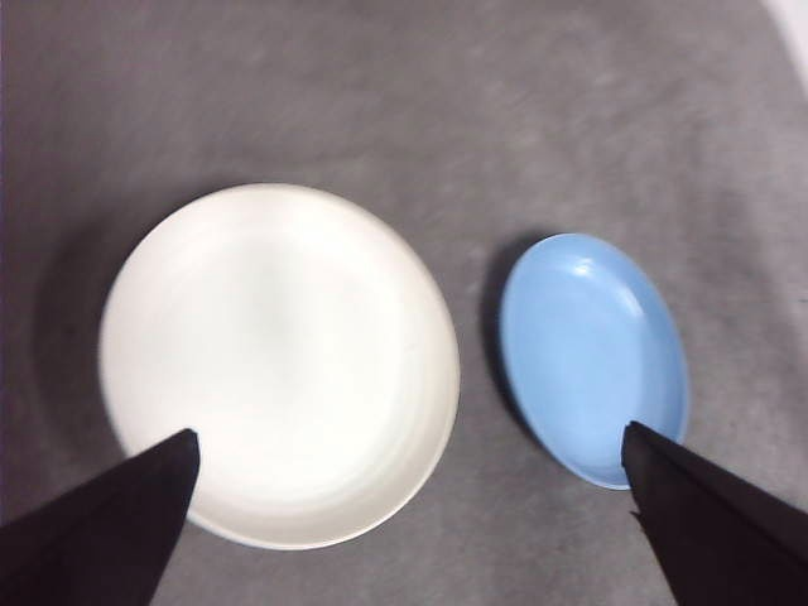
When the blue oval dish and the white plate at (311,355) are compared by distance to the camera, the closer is the white plate.
